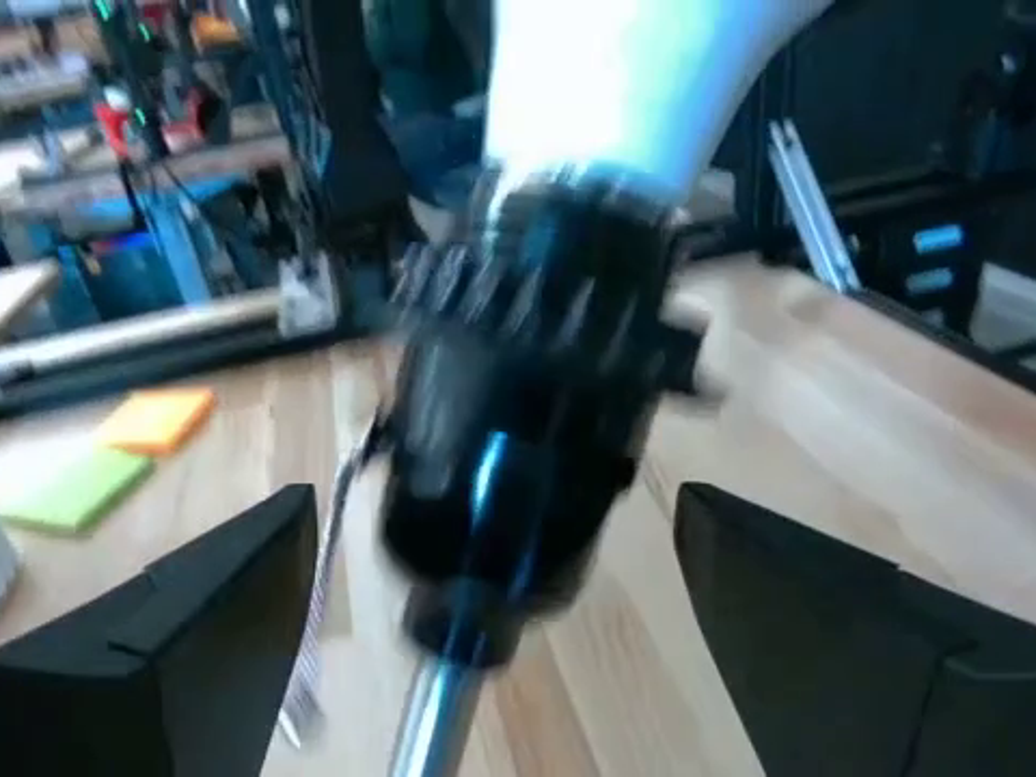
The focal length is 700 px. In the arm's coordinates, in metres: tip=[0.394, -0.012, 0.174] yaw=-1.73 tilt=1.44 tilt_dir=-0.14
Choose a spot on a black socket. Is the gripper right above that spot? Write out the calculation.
Black socket: pixel (527, 432)
Going straight down, the gripper lands at: (507, 516)
Gap right in the image ≈ 0.006 m
Gap up in the image ≈ 0.002 m
Image right, in the arm's axes = (cos(yaw), sin(yaw)) = (cos(-1.73), sin(-1.73)) = (-0.159, -0.987)
Image up, in the arm's axes = (-sin(yaw), cos(yaw)) = (0.987, -0.159)
Move = gap right × image right + gap up × image up = 0.006 × (-0.159, -0.987) + 0.002 × (0.987, -0.159) = (0.001, -0.006) m
New position = tip + move = (0.394, -0.012) + (0.001, -0.006) = (0.395, -0.018) m
Distance to move = √(0.001² + (-0.006)²) = 0.006 m
Lined up (within 0.02 m)? 0.006 < 0.02, so yes
